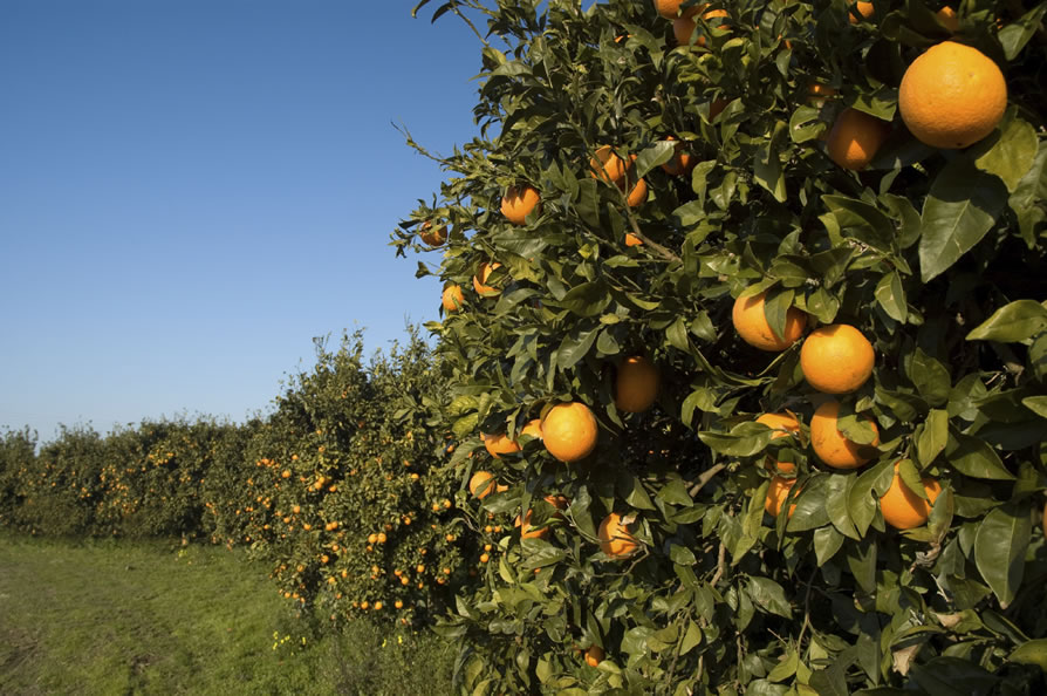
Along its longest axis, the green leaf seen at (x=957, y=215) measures 93 mm.
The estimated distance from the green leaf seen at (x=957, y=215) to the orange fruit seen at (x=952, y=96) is 87 mm.
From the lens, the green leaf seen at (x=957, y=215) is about 615 mm away.
